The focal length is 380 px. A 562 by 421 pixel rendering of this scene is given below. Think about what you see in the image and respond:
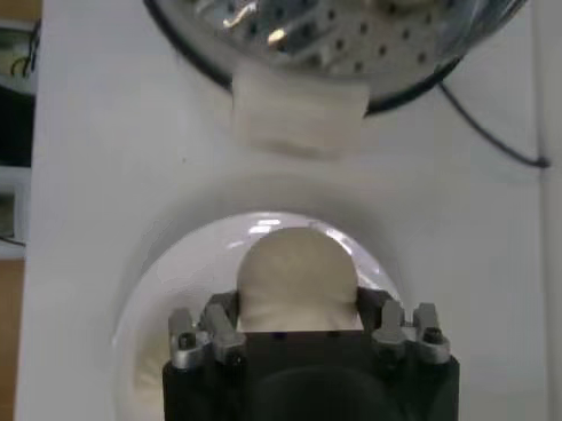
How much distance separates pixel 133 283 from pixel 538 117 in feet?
1.73

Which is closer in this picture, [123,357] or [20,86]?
[123,357]

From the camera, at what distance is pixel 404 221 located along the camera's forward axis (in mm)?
442

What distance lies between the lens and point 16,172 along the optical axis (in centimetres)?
88.1

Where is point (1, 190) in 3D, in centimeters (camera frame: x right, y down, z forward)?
(-67.2, -4.8, 91.7)

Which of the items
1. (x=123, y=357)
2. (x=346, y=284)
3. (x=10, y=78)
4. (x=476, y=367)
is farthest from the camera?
(x=10, y=78)

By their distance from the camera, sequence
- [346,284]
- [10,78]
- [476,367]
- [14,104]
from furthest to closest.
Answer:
[10,78] > [14,104] > [476,367] > [346,284]

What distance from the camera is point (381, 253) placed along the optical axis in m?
0.44

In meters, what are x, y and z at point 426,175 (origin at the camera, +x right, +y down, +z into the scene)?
(0.175, -0.042, 0.450)

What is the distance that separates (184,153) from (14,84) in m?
0.78

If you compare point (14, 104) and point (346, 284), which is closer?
point (346, 284)

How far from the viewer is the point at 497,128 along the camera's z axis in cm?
46.3

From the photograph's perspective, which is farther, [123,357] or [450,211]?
[450,211]

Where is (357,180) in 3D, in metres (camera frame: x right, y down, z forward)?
(0.090, -0.035, 0.442)

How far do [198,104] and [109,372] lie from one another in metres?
0.31

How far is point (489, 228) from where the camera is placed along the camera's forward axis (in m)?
0.45

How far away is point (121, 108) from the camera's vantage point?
1.394ft

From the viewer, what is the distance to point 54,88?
16.55 inches

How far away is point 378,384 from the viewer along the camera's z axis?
132 millimetres

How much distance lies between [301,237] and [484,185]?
0.33m

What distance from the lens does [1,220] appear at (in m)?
0.99

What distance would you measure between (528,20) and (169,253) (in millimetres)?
533

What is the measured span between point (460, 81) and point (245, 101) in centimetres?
35.0
